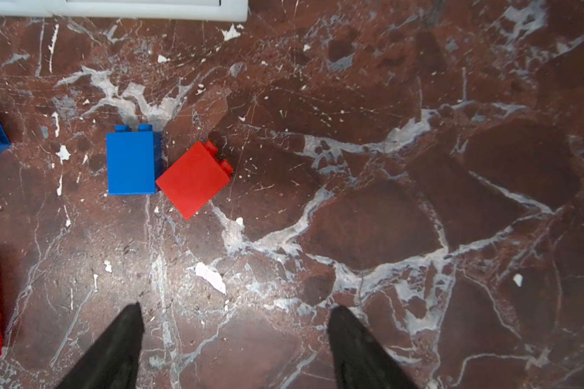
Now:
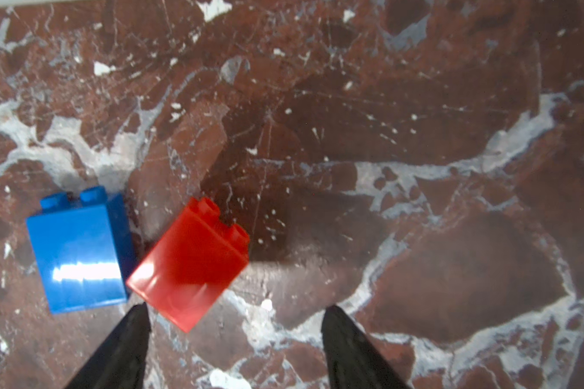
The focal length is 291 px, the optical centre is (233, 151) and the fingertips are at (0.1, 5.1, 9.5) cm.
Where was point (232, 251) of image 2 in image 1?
[221, 172]
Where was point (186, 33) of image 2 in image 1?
[213, 45]
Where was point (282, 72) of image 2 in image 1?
[265, 75]
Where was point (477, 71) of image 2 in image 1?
[382, 89]
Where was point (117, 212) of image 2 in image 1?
[156, 142]
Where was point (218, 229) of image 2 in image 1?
[215, 158]
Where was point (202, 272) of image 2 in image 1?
[201, 182]
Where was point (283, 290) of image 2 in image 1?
[251, 212]
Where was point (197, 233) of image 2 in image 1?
[202, 158]
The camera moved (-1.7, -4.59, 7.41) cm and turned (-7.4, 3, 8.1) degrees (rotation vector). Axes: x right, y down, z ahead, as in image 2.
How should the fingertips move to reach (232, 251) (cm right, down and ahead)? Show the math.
In image 1: (221, 172)
Lens distortion: small
With the camera's turn undone = (221, 172) rotated by (7.4, -3, -8.1) degrees = (206, 137)
Disparity in y = 137 - 251 = -114 px
Pixels from centre = 137 - 151 = -14 px
Depth = (focal length · move down - pixels from centre · move ahead) / disparity = (291 · (-4.59) - (-14) · 7.41) / (-114) = (-1335.69 - (-103.74)) / (-114) = -1231.95 / (-114) = 10.8 cm
Right of the camera ≈ -0.1 cm
Down from the camera ≈ 3.5 cm
From the fingertips = (right, down, depth) - fingertips = (-0.1, 3.5, 10.8) - (0.1, 5.1, 9.5) = (-0.2, -1.6, 1.3) cm
Between the fingers? no
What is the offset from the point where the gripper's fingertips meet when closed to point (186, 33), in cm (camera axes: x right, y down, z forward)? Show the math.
In image 1: (213, 45)
Lens distortion: small, but non-square pixels can throw off triangulation
Estimated depth ≈ 11.4 cm
Right of the camera ≈ -1.8 cm
Down from the camera ≈ -4.3 cm
From the fingertips = (right, down, depth) - fingertips = (-1.8, -4.3, 11.4) - (0.1, 5.1, 9.5) = (-1.9, -9.4, 1.9) cm
Between the fingers? no
